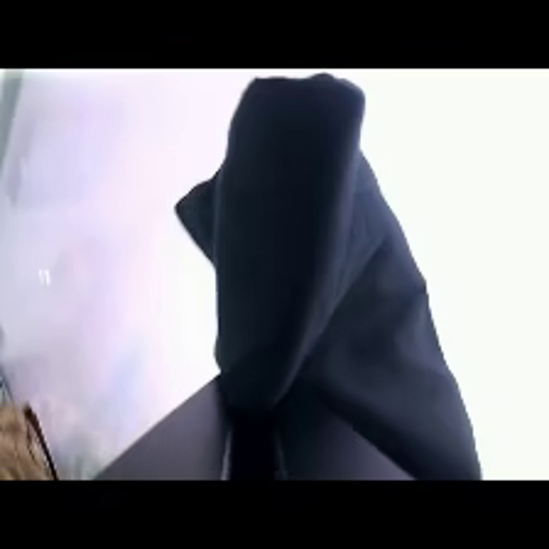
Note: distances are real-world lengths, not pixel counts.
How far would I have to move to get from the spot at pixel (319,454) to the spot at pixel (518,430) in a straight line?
9.5 in.
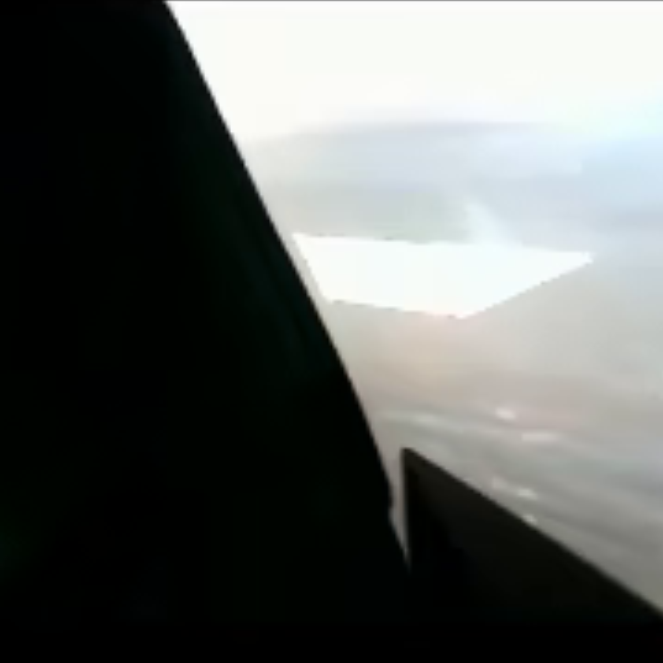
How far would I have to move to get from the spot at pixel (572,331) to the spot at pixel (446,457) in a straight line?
1.6 in.
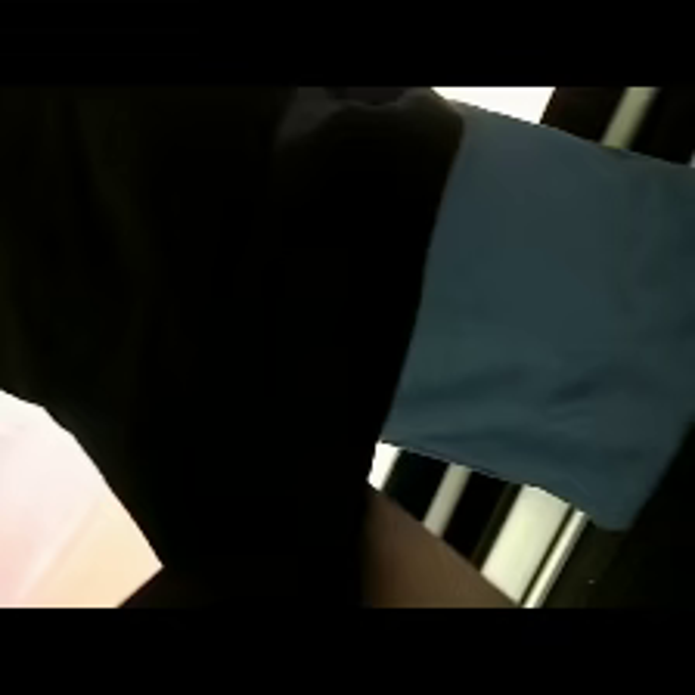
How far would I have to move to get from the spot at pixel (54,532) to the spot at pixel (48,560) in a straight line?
0.8 in.
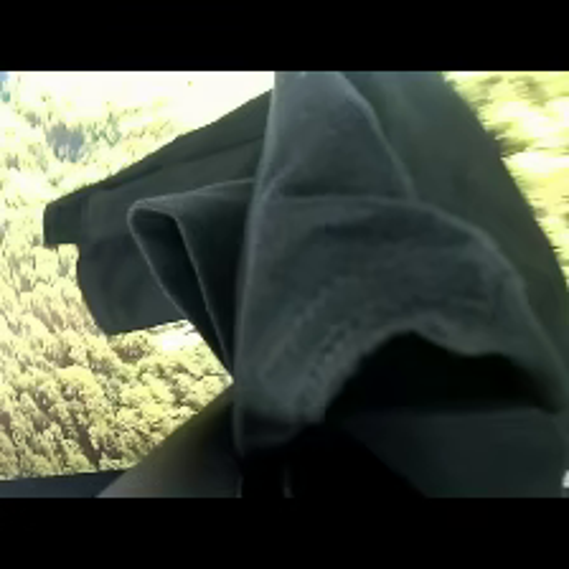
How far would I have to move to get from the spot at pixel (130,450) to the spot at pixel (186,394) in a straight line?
4.4 in.
